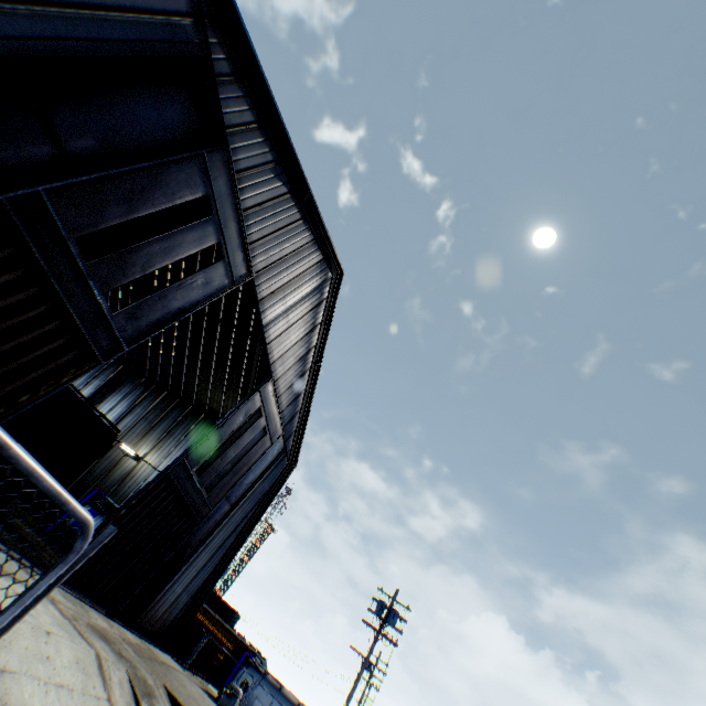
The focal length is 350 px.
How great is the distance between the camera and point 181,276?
25938mm

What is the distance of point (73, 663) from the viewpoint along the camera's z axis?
737cm

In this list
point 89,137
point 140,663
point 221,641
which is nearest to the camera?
point 89,137

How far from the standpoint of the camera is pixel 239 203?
12.3 metres

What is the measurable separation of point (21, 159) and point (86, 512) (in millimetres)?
9576

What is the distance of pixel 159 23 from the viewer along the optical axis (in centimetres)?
863

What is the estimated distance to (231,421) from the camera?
16.2 meters

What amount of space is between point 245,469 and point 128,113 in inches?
615

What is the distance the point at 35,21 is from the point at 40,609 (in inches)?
482

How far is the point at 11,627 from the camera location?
1889 mm

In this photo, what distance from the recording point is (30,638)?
650 centimetres

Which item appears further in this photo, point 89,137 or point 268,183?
point 268,183

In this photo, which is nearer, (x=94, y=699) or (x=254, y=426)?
(x=94, y=699)

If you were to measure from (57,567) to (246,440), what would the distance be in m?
16.6

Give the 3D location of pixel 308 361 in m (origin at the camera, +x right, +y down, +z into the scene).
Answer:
(-2.63, 0.49, 20.80)

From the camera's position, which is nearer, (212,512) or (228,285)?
(228,285)

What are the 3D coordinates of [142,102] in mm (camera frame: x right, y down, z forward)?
(-5558, -6637, 9336)

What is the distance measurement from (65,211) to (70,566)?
9.12m

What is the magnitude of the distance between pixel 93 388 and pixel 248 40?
29.4 m

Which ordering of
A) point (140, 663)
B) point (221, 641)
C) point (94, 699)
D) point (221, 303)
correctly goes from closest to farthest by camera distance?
point (94, 699) < point (140, 663) < point (221, 303) < point (221, 641)

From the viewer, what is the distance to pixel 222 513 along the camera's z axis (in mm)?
18531

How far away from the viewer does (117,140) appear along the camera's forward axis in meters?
9.15

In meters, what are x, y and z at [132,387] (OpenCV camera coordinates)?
(-18.18, 2.87, 29.16)
